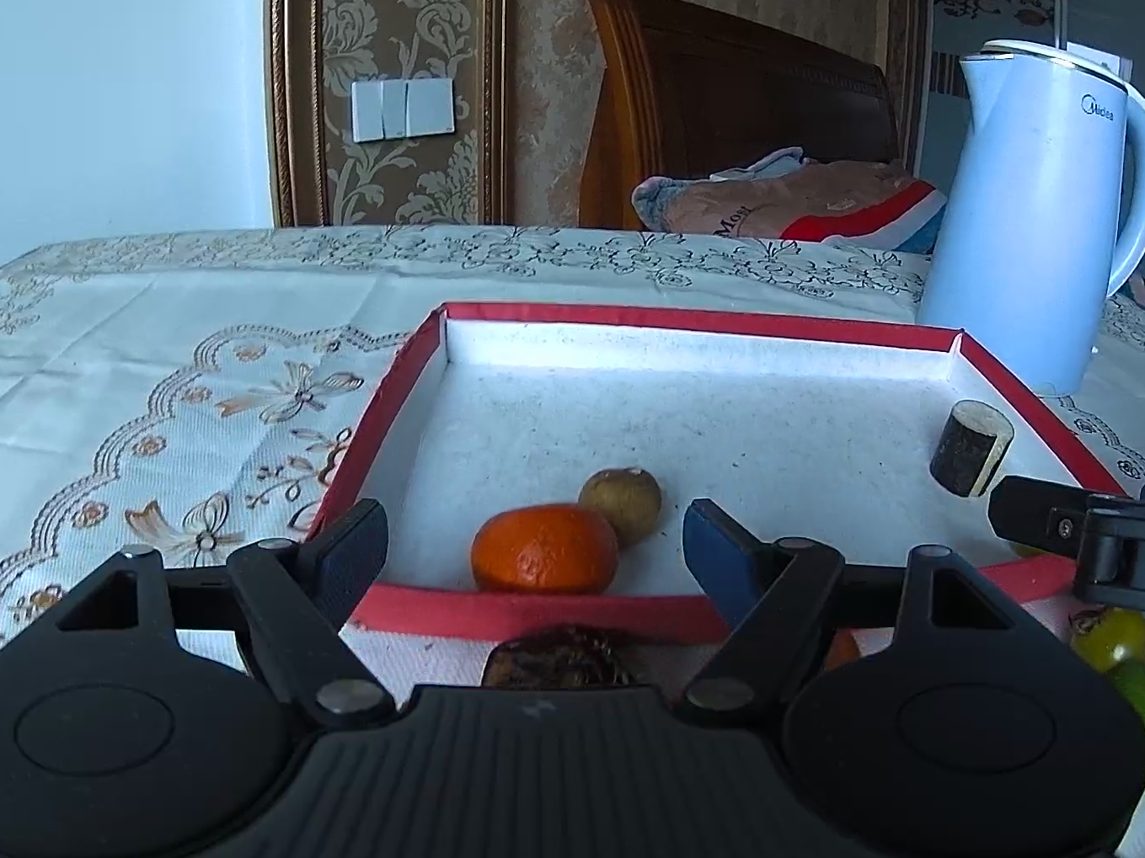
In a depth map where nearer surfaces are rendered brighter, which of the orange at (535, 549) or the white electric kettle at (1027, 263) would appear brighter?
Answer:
the orange
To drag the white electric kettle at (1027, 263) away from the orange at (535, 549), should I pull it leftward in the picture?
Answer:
no
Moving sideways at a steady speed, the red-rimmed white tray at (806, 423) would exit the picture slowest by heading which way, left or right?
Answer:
left
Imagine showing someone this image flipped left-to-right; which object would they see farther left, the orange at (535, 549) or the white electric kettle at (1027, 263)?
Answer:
the white electric kettle
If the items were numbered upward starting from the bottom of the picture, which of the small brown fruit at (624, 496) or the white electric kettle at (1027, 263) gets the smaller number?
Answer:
the small brown fruit
